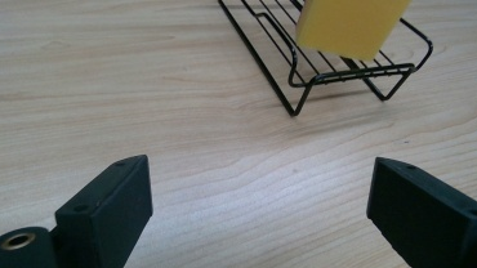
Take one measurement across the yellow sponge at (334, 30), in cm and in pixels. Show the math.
True size ≈ 7.3 cm
Edges: (297, 30), (391, 30)
Size in the image = 391 - 297 = 94 px
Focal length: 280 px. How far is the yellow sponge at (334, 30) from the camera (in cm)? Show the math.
Depth = focal length × true size / size in the image = 280 × 7.3 / 94 = 21.7 cm
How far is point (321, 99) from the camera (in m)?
0.259
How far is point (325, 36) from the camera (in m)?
0.227
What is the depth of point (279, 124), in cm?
23.1
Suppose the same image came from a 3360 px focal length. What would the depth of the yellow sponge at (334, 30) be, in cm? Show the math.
Depth = focal length × true size / size in the image = 3360 × 7.3 / 94 = 260.9 cm
